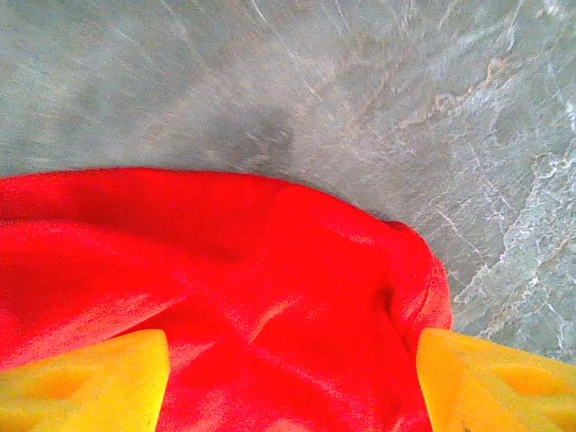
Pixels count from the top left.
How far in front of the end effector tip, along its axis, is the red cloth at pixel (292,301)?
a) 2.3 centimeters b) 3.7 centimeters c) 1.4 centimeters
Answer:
b)
